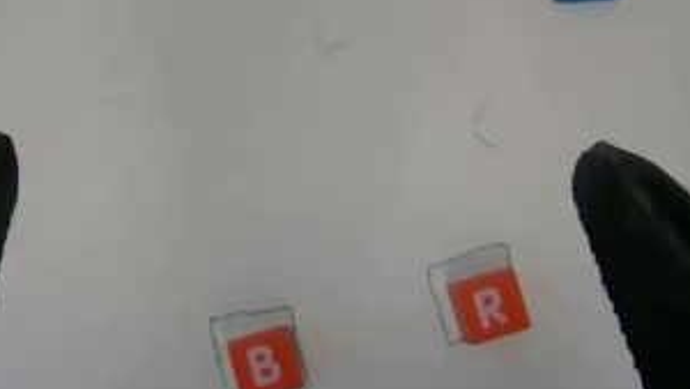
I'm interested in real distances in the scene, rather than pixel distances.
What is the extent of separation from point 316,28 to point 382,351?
0.161 metres

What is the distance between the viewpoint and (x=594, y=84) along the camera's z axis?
1.305 feet

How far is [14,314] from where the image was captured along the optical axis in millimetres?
333

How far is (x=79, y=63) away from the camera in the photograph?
349 millimetres

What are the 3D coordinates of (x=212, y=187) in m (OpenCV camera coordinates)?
(-0.065, -0.003, 0.356)

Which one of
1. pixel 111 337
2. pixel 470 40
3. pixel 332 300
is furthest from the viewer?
pixel 470 40

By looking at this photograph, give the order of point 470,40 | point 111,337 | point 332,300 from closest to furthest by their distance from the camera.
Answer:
point 111,337
point 332,300
point 470,40

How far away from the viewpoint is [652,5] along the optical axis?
16.04 inches

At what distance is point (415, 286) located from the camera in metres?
0.371

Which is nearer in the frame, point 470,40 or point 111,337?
point 111,337

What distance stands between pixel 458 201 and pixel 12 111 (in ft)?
0.732

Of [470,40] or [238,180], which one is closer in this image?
[238,180]

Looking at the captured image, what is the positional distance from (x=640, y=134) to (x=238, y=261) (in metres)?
0.213

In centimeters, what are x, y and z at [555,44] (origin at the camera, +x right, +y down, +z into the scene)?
(10.4, -7.6, 39.6)

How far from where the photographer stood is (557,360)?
1.251 feet

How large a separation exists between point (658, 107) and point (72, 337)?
1.029 feet

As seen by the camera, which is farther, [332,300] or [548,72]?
[548,72]

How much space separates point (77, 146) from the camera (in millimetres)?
346

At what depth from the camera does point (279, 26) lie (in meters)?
0.370

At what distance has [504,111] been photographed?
1.272ft

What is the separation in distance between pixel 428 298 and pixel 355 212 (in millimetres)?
55

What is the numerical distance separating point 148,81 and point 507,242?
7.62 inches

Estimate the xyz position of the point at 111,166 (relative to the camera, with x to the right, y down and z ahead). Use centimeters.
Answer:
(-11.3, -1.3, 34.8)
